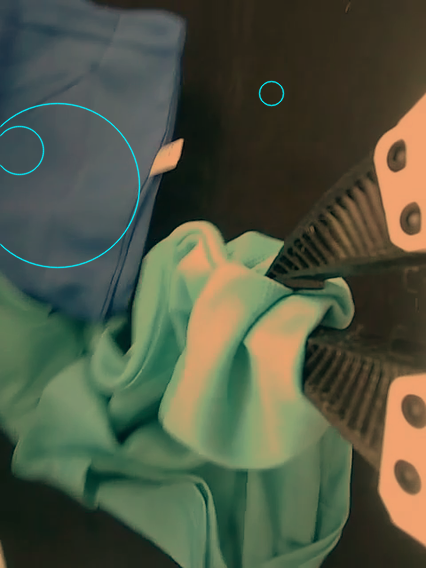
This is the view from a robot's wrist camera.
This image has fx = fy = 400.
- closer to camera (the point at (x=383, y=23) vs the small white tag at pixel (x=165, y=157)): The small white tag at pixel (x=165, y=157)
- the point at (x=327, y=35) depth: 10.6 inches
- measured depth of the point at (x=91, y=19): 9.1 inches
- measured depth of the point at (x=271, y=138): 10.5 inches
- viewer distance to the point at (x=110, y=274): 8.7 inches
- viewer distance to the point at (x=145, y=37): 8.9 inches
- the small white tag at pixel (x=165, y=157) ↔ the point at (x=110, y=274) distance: 2.8 inches
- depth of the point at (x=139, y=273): 8.7 inches
